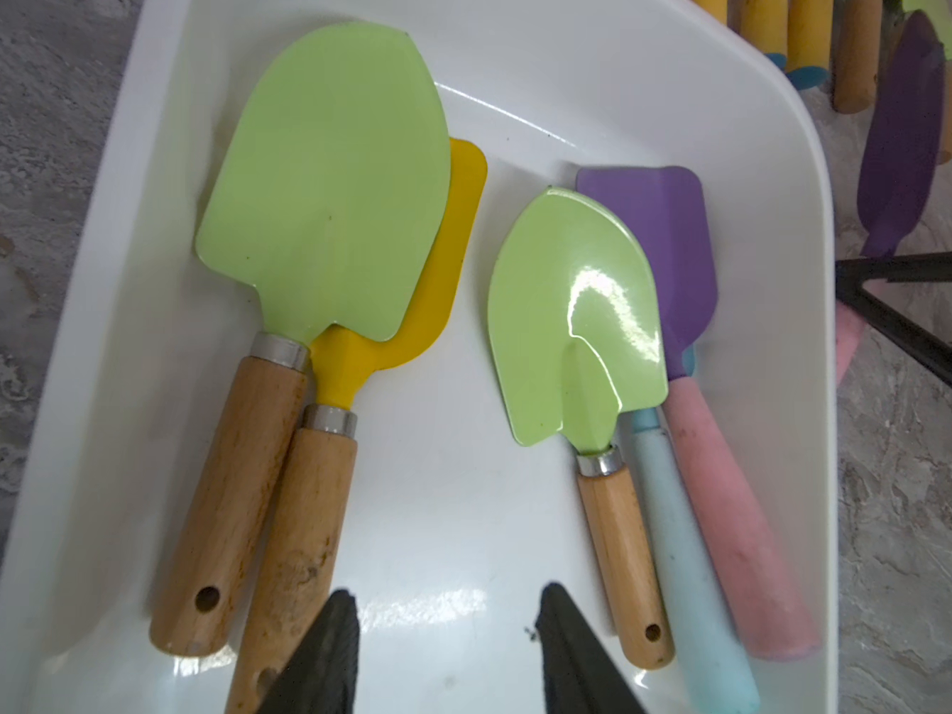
Which way, left or right, should the pink handle located at (775, 624) be pushed, as seen from the camera, to bring it to the middle of the picture? -> Left.
Leave the rightmost of the two items and take the other. Which one gets taken, the shovel located at (321, 219) or the pink handle located at (775, 624)? -> The shovel.
With a gradient filter shading the upper part of the frame, which of the pink handle located at (775, 624) or the shovel located at (321, 219) receives heavier shading? -> The shovel.
Which way should the shovel located at (321, 219) slide to reach the farther side edge of the photo, left or right? -> Right.
